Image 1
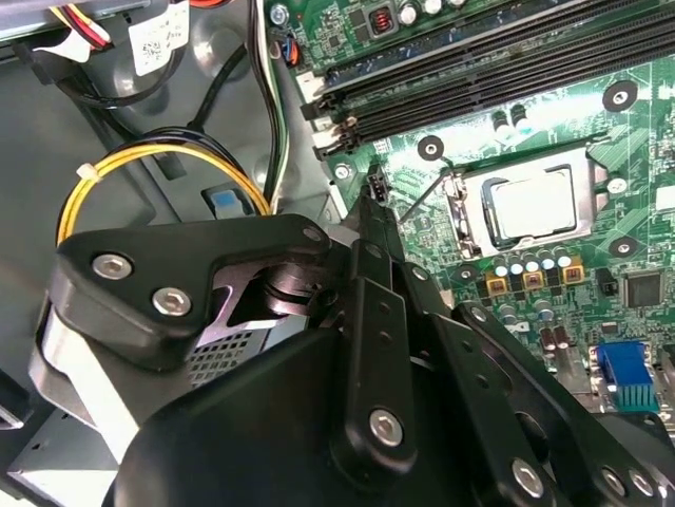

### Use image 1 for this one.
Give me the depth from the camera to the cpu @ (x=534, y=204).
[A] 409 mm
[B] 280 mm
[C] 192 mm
C

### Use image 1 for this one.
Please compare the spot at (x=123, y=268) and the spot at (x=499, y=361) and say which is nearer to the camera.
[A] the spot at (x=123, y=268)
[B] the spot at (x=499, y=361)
A

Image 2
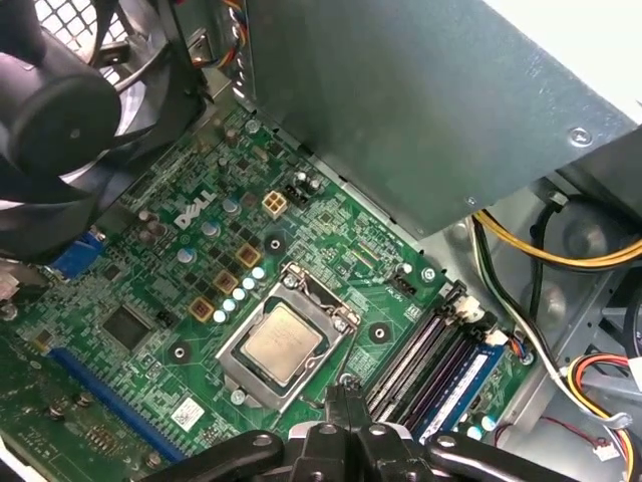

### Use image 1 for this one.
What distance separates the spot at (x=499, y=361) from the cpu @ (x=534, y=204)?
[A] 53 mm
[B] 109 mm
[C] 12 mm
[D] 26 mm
B

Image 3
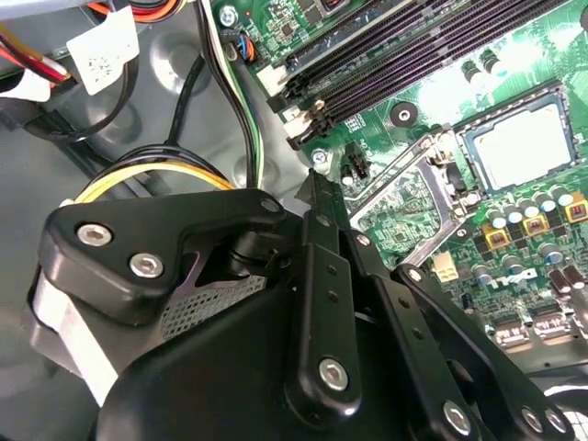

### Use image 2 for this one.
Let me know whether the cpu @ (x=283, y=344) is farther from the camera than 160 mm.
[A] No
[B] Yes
B

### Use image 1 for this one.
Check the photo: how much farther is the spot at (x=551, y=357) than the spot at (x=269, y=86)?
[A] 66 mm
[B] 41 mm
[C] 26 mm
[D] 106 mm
A

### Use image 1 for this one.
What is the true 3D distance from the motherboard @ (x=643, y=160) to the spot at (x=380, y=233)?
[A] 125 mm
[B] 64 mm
A

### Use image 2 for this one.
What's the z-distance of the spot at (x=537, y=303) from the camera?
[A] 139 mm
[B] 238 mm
B

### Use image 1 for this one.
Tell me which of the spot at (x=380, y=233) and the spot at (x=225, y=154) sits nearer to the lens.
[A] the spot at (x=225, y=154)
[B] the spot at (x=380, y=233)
B

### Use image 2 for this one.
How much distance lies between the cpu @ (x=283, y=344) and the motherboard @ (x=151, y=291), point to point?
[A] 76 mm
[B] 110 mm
A

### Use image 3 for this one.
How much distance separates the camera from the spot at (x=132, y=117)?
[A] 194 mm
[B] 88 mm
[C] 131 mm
A

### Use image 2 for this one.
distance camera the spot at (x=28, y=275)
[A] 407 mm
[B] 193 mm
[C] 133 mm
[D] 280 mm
B

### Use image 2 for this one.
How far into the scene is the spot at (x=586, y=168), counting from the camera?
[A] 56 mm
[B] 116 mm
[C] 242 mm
C

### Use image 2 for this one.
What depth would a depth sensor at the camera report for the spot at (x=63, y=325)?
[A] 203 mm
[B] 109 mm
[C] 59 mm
A

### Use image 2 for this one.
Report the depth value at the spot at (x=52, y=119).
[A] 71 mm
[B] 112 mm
B

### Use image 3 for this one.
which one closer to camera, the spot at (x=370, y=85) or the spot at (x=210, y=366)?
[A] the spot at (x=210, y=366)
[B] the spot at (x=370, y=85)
A

